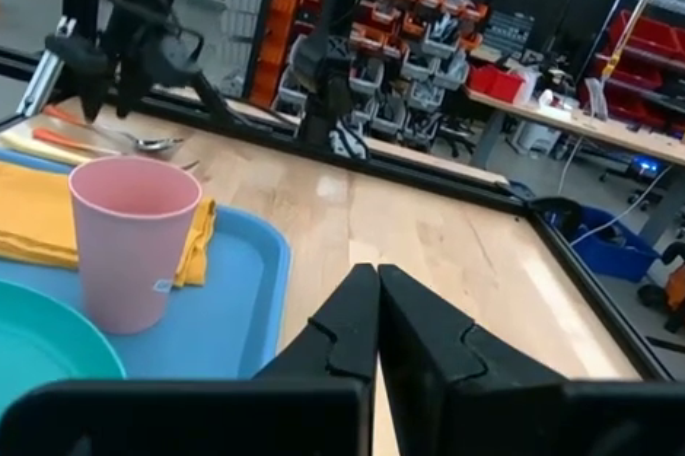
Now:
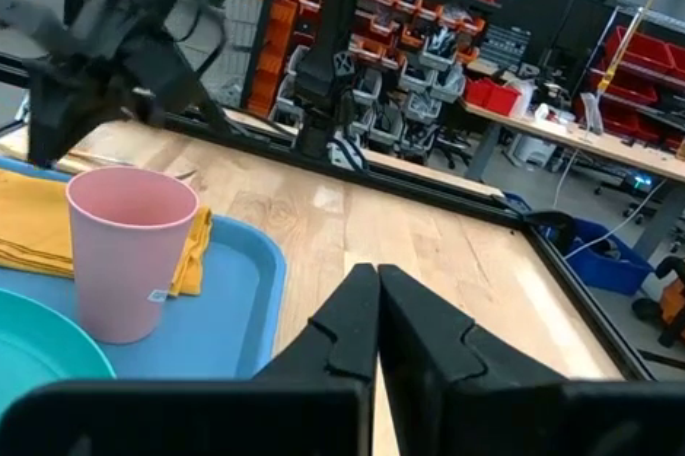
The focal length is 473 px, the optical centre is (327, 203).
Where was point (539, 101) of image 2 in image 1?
[544, 87]
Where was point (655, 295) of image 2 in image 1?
[661, 281]
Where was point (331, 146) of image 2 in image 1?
[333, 135]
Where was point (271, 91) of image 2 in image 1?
[273, 81]
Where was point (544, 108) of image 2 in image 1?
[548, 94]
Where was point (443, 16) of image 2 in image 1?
[446, 3]
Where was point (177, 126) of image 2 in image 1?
[179, 117]
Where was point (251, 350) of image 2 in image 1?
[256, 339]
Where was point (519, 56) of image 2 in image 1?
[522, 42]
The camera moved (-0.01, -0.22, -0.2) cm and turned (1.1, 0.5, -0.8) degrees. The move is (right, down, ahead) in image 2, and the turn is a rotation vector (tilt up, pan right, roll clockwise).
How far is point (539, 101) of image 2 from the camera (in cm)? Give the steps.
Match in image 1: (544, 87)
Lens distortion: small
Without the rotation = (544, 87) rotated by (-1.1, -0.5, 0.8) degrees = (540, 100)
Parallax in x = 540 - 539 = 1 px, too small to triangulate
Depth by eye ~ 270.0 cm
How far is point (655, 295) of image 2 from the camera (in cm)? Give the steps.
Match in image 1: (661, 281)
Lens distortion: small
Without the rotation = (661, 281) rotated by (-1.1, -0.5, 0.8) degrees = (655, 294)
Parallax in y = 294 - 295 = -1 px, too small to triangulate
Depth by eye ~ 266.8 cm
